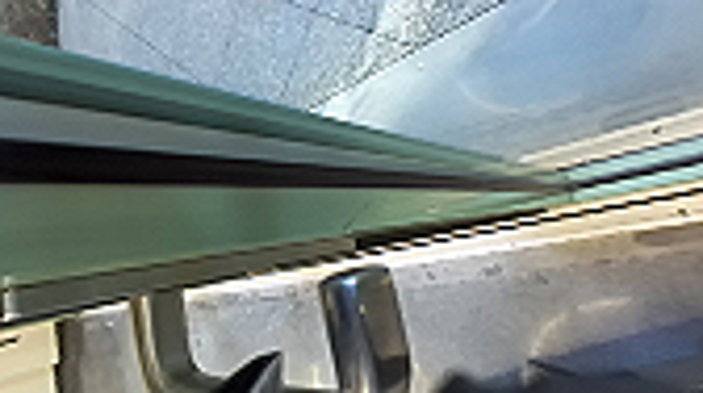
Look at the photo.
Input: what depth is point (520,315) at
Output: Close to 106.2 cm.
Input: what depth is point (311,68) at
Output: Close to 137.7 cm.
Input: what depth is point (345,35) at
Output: Close to 140.2 cm.
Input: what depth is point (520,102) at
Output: Close to 109.1 cm.
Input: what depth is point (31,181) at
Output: Close to 9.5 cm.
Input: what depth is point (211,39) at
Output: Close to 126.3 cm.
